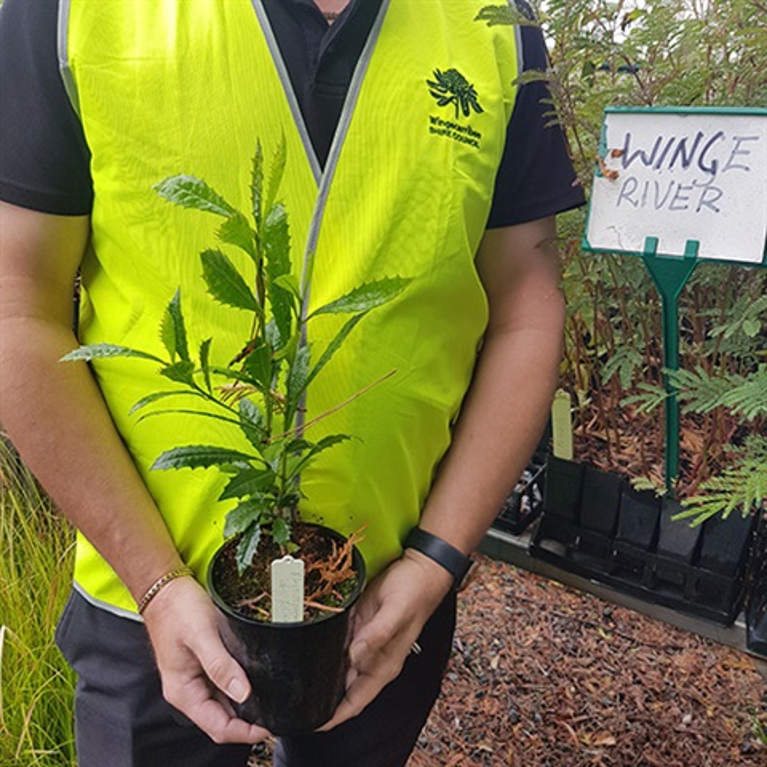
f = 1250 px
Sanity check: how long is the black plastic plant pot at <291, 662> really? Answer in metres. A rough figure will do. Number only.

0.18

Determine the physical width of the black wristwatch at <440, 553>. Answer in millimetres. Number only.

22

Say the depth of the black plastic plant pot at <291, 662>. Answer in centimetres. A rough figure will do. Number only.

104

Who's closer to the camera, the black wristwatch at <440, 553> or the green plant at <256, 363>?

green plant

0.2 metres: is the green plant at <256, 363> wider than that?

Yes

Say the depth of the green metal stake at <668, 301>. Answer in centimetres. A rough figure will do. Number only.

127

